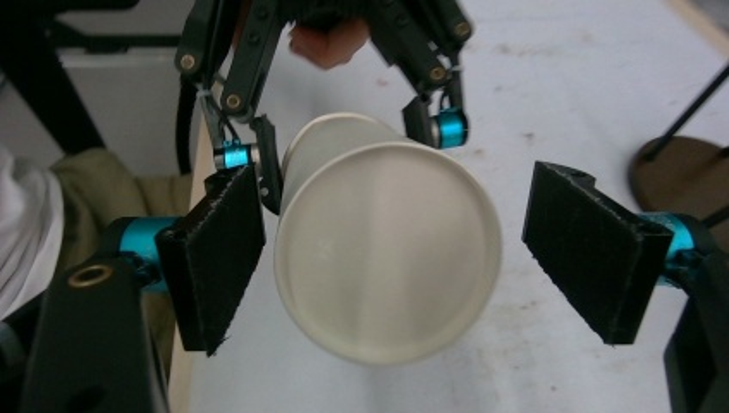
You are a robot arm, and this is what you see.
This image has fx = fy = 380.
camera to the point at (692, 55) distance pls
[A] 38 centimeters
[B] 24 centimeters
[A]

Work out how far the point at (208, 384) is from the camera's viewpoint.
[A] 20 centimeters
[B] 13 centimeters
[A]

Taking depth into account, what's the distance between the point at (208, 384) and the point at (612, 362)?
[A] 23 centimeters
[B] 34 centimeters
[A]

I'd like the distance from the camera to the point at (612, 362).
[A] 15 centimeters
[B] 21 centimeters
[B]

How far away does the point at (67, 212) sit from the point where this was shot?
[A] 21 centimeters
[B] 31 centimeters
[B]

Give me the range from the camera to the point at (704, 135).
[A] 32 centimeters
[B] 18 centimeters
[A]

